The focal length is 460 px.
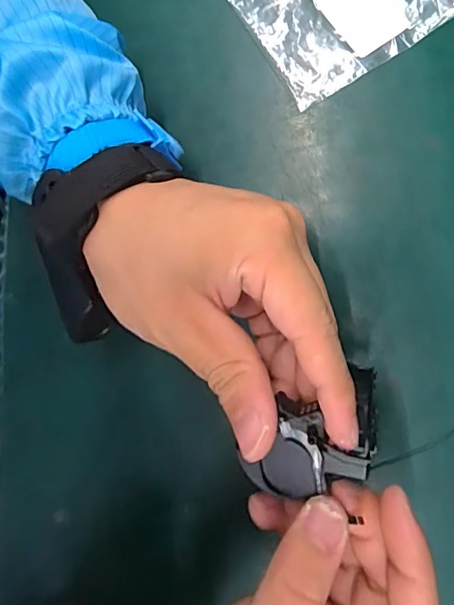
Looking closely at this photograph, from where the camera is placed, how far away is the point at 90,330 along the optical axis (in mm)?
268

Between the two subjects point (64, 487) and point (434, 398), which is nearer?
point (434, 398)

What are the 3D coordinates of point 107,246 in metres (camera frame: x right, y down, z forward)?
(-0.047, -0.027, 0.209)

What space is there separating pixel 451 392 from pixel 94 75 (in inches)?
10.35

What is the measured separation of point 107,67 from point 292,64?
117mm

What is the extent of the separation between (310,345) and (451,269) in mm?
137

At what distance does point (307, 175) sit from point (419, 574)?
0.632 ft

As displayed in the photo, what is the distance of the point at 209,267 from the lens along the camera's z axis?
18.7 cm

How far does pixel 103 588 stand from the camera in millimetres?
325

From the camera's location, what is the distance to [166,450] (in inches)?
12.89

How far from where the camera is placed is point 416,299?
0.912 ft

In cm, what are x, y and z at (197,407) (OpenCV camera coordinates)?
(-1.2, 5.3, 32.4)

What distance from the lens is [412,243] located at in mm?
271

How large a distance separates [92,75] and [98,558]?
0.259 meters

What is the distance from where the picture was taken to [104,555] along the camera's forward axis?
33.0 centimetres

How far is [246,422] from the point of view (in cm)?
19.1

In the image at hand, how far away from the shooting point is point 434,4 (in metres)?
0.241

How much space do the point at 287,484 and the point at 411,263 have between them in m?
0.136

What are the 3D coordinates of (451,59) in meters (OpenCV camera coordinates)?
(0.144, -0.153, 0.246)
